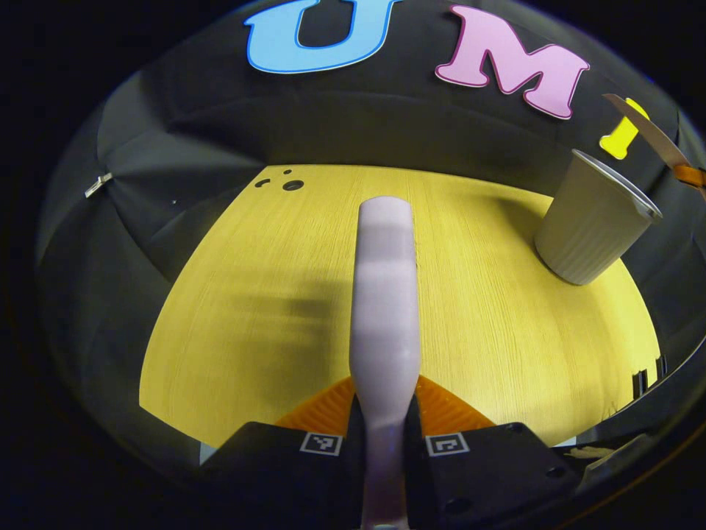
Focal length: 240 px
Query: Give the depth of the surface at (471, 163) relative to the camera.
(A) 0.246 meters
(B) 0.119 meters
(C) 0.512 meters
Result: (C) 0.512 meters
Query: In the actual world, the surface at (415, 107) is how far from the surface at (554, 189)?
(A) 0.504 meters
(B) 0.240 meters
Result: (A) 0.504 meters
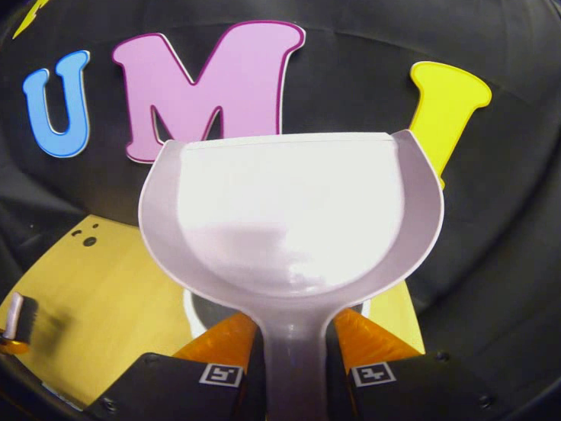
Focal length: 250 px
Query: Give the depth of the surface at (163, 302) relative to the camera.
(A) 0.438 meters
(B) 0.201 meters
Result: (A) 0.438 meters
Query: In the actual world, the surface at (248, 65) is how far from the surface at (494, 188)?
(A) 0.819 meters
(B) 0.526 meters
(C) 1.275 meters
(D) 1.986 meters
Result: (B) 0.526 meters
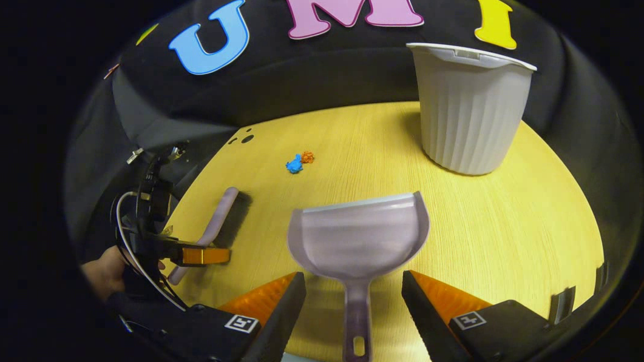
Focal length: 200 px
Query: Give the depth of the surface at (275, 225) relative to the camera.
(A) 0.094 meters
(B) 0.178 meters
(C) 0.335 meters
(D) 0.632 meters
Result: (C) 0.335 meters
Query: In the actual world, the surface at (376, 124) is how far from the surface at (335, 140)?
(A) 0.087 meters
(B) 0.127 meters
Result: (B) 0.127 meters
